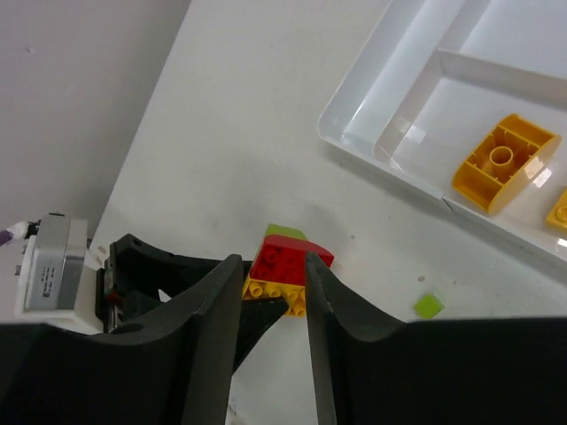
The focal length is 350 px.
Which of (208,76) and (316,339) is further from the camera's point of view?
(208,76)

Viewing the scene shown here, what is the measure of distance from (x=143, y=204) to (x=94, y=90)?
0.24 meters

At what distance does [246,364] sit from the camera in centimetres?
36.0

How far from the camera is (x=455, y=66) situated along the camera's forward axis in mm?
281

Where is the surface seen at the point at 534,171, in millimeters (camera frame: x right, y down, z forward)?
(167, -29, 232)

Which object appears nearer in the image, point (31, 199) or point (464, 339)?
point (464, 339)

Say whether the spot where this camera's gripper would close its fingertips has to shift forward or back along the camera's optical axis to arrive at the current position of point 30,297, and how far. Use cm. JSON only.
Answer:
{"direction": "forward", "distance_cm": 3.2}

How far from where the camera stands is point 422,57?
0.32 m

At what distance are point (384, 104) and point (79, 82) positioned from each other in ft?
1.70

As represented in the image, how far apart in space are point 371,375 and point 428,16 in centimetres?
36.3

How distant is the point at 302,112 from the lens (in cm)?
39.0

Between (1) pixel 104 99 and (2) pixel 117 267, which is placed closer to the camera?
(2) pixel 117 267

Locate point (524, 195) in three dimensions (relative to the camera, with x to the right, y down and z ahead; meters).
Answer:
(0.170, -0.014, 0.246)

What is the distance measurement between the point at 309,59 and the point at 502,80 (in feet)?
0.69

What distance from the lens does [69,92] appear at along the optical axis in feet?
1.89

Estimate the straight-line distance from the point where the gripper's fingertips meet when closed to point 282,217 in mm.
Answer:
225

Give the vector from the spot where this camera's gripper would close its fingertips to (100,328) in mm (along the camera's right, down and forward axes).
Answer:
(-106, 49, 60)

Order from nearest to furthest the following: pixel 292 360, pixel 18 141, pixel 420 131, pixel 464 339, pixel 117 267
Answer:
pixel 464 339 < pixel 117 267 < pixel 420 131 < pixel 292 360 < pixel 18 141

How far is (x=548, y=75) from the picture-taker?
22.6 centimetres

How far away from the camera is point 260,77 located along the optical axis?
44.4cm

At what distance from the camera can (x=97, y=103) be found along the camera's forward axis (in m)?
0.61

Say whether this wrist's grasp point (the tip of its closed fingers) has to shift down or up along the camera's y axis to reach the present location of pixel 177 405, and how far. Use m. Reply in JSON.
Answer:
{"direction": "down", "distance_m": 0.017}

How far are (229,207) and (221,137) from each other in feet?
0.34

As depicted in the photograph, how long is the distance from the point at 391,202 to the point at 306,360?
164 mm

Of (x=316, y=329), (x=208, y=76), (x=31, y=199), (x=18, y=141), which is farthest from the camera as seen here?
(x=31, y=199)

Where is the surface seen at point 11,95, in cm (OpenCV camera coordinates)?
(-41.3, -18.1, 52.1)

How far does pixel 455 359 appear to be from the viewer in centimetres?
3.2
